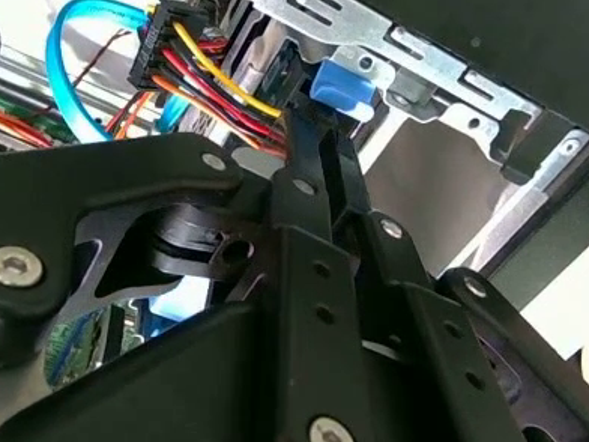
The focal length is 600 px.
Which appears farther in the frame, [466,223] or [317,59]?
[466,223]

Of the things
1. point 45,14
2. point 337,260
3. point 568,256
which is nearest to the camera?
point 337,260

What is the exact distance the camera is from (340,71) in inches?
5.90

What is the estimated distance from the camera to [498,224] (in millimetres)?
173

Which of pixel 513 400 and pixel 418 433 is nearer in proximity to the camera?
pixel 418 433

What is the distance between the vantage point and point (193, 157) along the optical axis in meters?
0.11

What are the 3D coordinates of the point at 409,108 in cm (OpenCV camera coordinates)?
(3.1, -3.0, 15.9)

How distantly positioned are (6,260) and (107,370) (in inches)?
0.70

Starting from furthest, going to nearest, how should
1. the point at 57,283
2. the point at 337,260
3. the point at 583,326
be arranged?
the point at 583,326
the point at 337,260
the point at 57,283

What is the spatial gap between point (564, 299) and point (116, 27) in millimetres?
357

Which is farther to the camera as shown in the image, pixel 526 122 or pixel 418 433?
pixel 526 122

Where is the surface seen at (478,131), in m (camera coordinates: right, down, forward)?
(0.050, -0.024, 0.163)

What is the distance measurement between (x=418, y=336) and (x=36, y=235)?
0.06 metres

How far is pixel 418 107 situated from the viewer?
158 millimetres

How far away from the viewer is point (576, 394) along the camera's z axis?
0.10 m

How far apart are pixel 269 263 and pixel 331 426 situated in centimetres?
3.2

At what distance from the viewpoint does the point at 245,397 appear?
75 mm

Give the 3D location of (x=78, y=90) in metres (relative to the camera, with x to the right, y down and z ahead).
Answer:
(-0.116, -0.070, 0.310)

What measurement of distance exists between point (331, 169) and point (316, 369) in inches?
2.95

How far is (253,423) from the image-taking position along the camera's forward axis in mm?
71

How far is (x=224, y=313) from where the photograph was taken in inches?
3.35

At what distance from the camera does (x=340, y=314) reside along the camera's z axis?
0.286 ft
